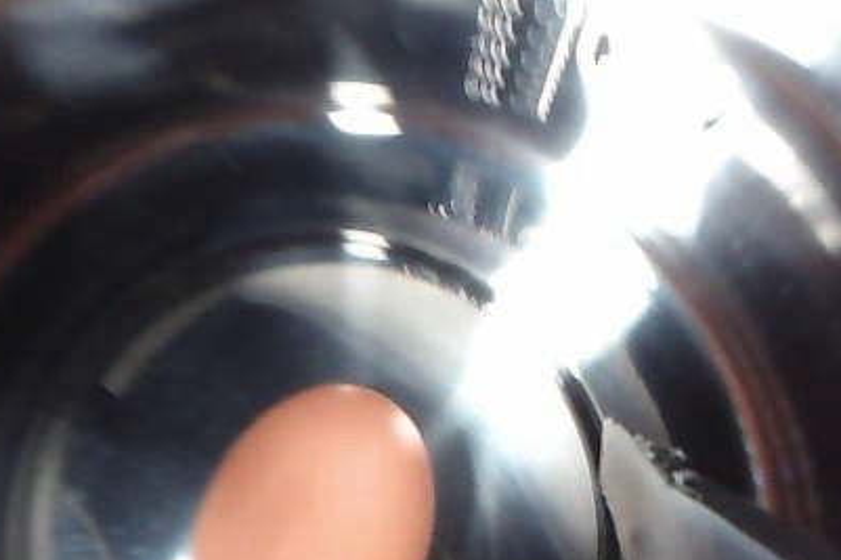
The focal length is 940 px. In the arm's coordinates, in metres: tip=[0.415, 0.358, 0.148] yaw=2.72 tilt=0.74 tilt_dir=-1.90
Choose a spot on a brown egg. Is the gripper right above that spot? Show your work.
Brown egg: pixel (311, 529)
Going straight down, the gripper lands at: (303, 500)
Gap right in the picture ≈ 0.001 m
Gap up in the picture ≈ -0.005 m
Picture right, in the arm's axes = (cos(yaw), sin(yaw)) = (cos(2.72), sin(2.72)) = (-0.912, 0.409)
Picture up, in the arm's axes = (-sin(yaw), cos(yaw)) = (-0.409, -0.912)
Move = gap right × picture right + gap up × picture up = 0.001 × (-0.912, 0.409) + (-0.005) × (-0.409, -0.912) = (0.001, 0.005) m
Goal = tip + move = (0.415, 0.358) + (0.001, 0.005) = (0.416, 0.363) m
Length of the move = √(0.001² + 0.005²) = 0.005 m
Lined up (within 0.02 m)? 0.005 < 0.02, so yes
